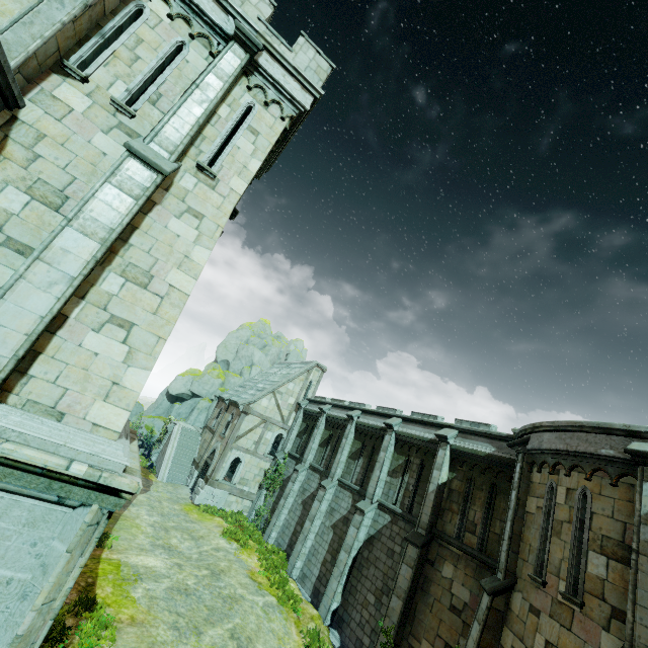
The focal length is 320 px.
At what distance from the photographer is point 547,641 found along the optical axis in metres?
7.65

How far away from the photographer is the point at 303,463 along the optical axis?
23.2 m

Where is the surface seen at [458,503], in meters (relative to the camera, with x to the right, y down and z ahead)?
(5.62, 7.52, 13.56)

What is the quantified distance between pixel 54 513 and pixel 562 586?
11.0m

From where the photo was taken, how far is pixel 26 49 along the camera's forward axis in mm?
5676

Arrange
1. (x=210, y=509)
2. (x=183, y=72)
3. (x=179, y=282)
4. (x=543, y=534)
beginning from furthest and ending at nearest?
(x=210, y=509) → (x=543, y=534) → (x=183, y=72) → (x=179, y=282)

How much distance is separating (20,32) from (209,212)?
4.09m

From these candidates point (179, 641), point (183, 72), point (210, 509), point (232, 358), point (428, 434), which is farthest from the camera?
point (232, 358)

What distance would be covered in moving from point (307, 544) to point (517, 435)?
13.3m

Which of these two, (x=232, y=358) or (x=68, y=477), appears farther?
(x=232, y=358)

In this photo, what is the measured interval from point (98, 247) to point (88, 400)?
274cm

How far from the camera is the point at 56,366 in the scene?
220 inches

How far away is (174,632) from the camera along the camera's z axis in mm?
9914

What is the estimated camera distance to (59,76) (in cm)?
639

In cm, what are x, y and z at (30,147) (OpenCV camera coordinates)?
(-538, -324, 595)

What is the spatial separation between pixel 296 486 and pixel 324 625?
8385mm

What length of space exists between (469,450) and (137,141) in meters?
15.5

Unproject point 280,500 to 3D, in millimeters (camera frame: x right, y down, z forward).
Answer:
(-2961, 12159, 22297)

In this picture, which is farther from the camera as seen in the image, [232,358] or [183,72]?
[232,358]

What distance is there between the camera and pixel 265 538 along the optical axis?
21203 mm

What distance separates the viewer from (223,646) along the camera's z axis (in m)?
10.2

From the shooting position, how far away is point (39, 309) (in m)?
5.23
